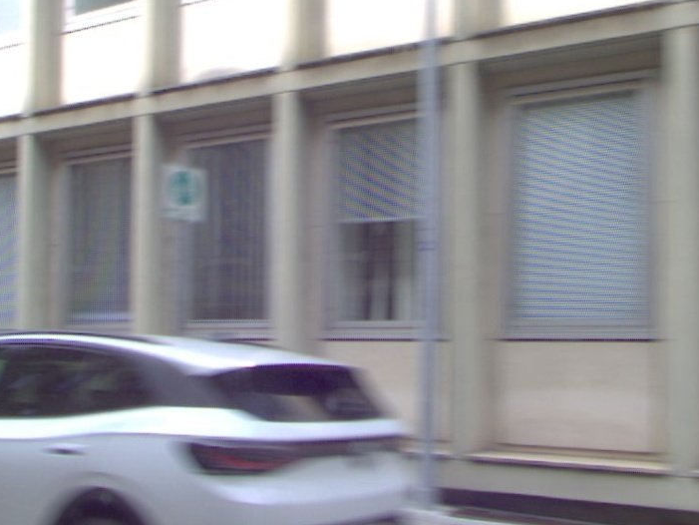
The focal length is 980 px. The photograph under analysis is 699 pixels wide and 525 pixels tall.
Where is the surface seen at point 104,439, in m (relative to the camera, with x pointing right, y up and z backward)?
(-1.20, -0.83, -4.68)

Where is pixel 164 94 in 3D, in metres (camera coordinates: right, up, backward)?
(-2.09, 1.82, -11.05)

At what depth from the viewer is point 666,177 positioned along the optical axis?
8468 mm

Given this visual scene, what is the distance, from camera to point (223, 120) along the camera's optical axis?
10939mm

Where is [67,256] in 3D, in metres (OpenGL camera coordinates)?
(-3.51, 0.07, -12.01)

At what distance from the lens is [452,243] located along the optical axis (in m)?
9.09

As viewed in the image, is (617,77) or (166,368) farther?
(617,77)

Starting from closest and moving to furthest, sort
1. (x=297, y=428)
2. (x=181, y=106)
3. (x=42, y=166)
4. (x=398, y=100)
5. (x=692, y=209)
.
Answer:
(x=297, y=428) < (x=692, y=209) < (x=398, y=100) < (x=181, y=106) < (x=42, y=166)

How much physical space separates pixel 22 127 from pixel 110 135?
1.25 metres

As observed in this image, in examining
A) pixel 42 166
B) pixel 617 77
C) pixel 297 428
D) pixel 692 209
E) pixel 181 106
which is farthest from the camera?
pixel 42 166

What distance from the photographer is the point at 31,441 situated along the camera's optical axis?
4975 millimetres

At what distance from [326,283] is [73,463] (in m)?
5.51

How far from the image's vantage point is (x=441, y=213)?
30.8 ft

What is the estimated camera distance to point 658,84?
855cm

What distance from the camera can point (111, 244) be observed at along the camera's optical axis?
12.3 m

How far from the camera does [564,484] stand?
8.33m

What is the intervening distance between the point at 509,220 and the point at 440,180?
0.76 meters

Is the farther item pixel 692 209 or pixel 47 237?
pixel 47 237

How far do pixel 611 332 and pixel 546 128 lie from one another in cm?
189

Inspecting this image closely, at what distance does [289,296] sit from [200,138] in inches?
88.4

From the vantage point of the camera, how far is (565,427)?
343 inches

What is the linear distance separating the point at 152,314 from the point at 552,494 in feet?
16.1
